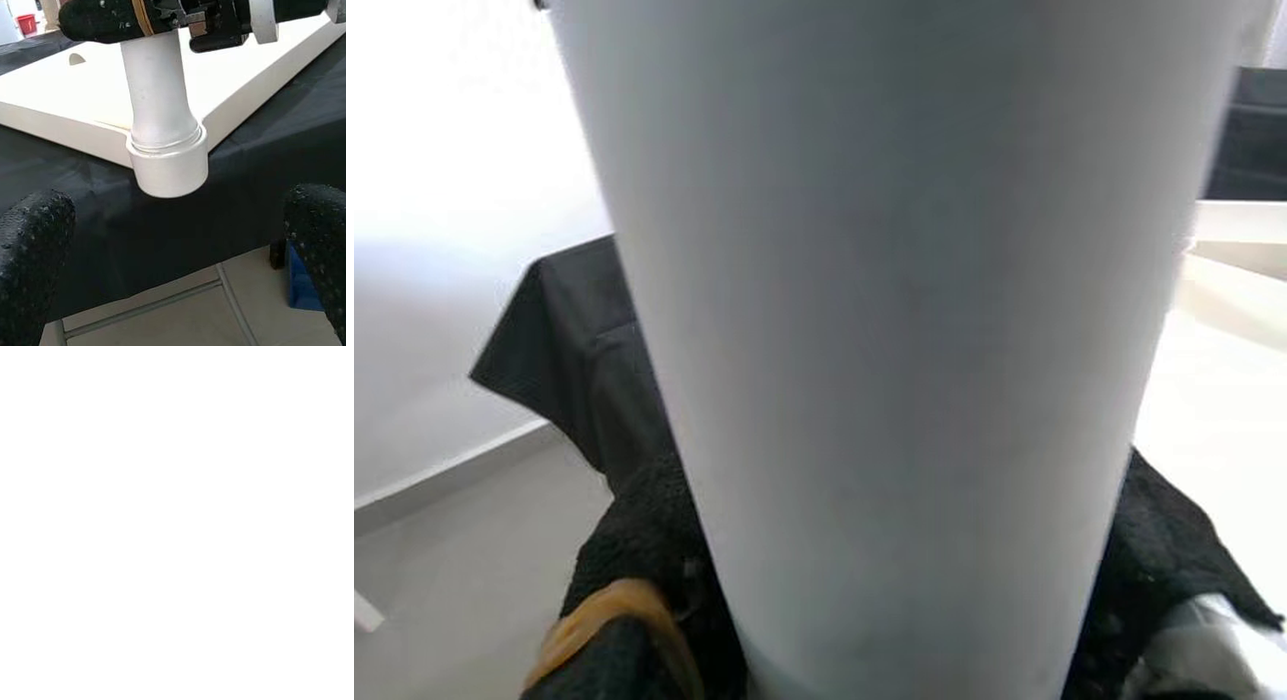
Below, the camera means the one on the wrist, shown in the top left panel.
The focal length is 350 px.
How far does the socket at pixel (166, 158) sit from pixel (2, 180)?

15.1cm

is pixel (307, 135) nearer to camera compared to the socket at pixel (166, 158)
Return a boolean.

false

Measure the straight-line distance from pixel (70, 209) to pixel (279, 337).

87.2cm

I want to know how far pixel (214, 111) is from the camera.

24.7cm

